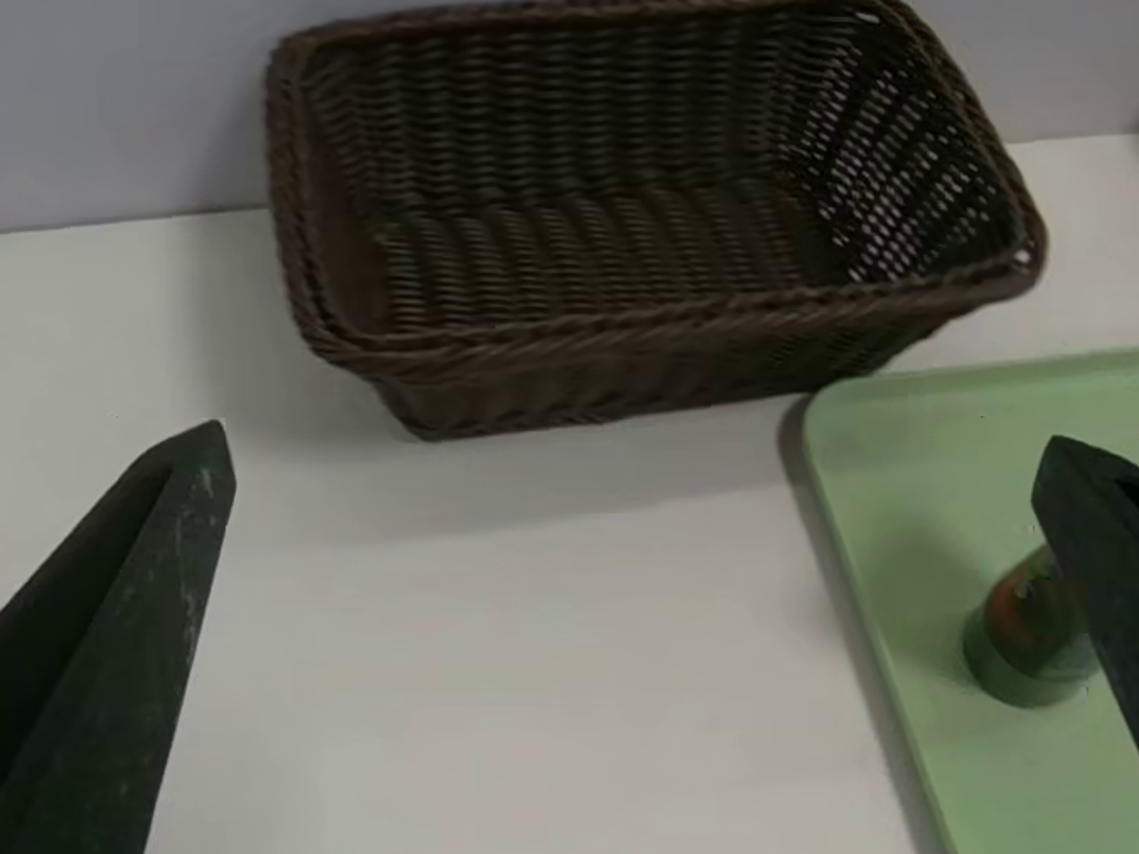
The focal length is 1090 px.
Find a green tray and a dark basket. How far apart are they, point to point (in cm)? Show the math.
Green tray: at (920, 440), depth ≈ 48.8 cm
Dark basket: at (642, 201), depth ≈ 55.8 cm
Difference across the image ≈ 17.3 cm
Depth difference = 55.8 - 48.8 = 7.0 cm
Straight-line distance = sqrt(difference across the image^2 + depth difference^2) = sqrt(17.3^2 + 7.0^2) = 18.7 cm
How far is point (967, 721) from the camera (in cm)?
41.4
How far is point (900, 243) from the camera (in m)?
0.498
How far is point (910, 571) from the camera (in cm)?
45.0
